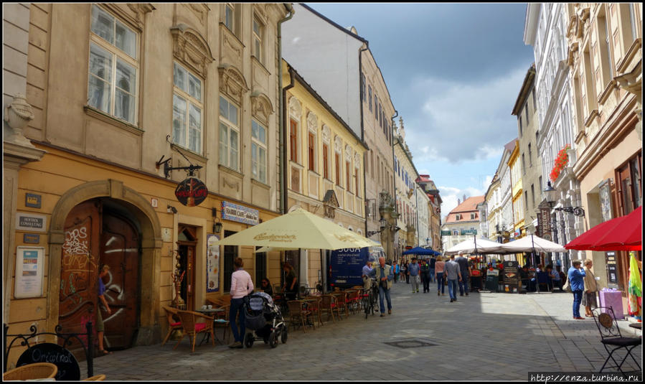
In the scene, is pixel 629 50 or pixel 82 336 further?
pixel 629 50

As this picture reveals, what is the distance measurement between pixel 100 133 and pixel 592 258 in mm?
15407

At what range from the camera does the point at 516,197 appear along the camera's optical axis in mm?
48094

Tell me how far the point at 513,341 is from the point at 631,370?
3.01 meters

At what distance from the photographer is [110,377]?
7.08m

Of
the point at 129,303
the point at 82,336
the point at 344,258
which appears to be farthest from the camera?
the point at 344,258

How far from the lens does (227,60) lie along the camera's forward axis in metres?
13.9

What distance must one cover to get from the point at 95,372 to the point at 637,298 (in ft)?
34.0

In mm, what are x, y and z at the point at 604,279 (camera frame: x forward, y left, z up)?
(16703, -8997, -2793)

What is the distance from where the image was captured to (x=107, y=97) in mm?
9125

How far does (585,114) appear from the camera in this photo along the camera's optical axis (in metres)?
16.5

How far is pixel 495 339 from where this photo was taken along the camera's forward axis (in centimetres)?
991

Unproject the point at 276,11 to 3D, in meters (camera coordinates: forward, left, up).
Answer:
(18.19, 1.60, 6.28)

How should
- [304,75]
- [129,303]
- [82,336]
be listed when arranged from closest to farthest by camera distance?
[82,336] → [129,303] → [304,75]

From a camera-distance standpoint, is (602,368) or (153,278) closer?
(602,368)

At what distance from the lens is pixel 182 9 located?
1173 cm

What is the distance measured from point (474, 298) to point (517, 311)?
558cm

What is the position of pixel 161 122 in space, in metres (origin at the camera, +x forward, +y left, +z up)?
(10.66, 3.27, 1.42)

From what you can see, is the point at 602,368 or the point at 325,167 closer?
the point at 602,368

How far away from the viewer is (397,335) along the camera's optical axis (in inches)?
426

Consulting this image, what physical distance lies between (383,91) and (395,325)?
29.2 meters

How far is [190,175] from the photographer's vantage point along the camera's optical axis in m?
11.1

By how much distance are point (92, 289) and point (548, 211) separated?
25422 mm
